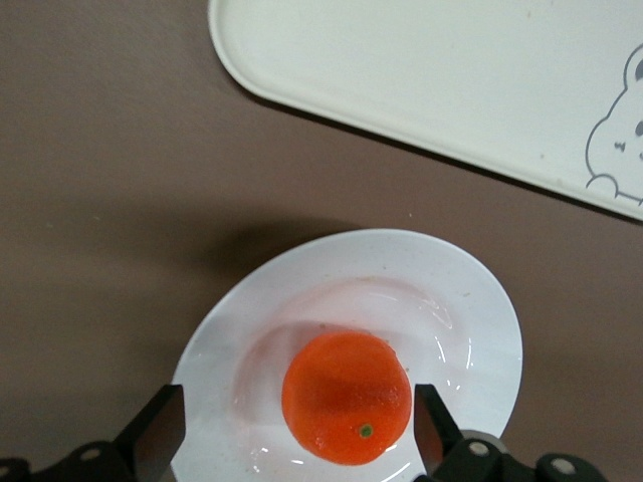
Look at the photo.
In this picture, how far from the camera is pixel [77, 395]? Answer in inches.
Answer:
8.7
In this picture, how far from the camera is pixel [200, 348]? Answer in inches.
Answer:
8.2
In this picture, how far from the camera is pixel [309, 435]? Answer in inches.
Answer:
8.4
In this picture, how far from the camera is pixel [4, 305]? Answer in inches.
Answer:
7.8
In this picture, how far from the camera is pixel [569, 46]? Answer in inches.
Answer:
9.5
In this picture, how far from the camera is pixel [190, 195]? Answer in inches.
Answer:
8.2
